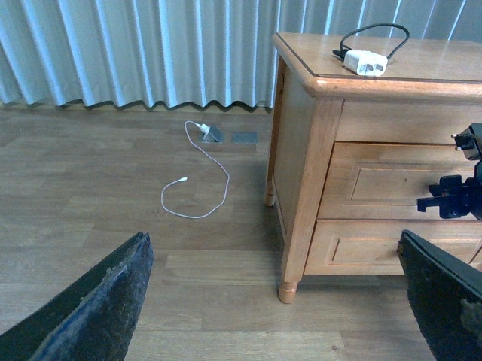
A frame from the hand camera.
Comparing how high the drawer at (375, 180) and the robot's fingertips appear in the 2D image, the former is higher.
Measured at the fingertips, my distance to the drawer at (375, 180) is 0.433m.
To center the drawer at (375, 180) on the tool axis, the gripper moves 0.208m to the right and 0.165m down.
